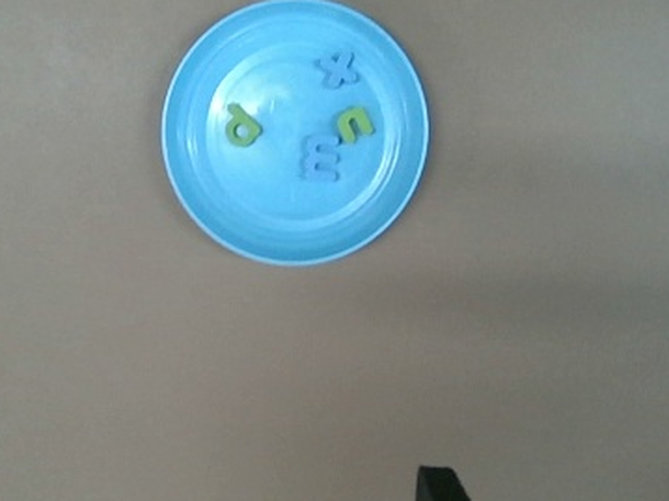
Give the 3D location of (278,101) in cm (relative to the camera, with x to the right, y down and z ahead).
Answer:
(-4.4, -11.5, 55.6)

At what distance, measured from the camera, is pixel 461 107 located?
22.35 inches

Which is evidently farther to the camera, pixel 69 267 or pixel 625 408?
pixel 625 408

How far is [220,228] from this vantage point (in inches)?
21.96

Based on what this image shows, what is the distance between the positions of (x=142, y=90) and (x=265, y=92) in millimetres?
97

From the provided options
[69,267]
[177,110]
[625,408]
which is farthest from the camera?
[625,408]

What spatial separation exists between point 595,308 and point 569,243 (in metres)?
0.058

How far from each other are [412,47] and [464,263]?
174 mm

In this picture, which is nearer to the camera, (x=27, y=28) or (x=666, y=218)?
(x=27, y=28)

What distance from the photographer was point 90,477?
0.610m

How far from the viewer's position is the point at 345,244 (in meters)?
0.562

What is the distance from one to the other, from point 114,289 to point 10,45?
21.2 cm

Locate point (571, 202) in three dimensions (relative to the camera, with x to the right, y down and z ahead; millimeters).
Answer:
(182, -38, 585)

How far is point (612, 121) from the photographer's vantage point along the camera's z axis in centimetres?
57.6

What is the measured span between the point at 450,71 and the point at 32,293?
14.97 inches

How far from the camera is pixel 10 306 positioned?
22.80 inches

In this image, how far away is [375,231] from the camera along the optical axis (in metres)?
0.557

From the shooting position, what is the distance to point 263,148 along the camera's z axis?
0.561 metres

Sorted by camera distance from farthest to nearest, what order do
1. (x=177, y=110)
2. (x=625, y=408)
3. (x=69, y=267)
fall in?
(x=625, y=408)
(x=69, y=267)
(x=177, y=110)

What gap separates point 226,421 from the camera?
0.606 meters

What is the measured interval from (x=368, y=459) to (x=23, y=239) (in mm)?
341

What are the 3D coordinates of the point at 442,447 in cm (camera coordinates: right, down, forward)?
(8.8, 16.4, 61.8)

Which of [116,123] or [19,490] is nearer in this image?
[116,123]
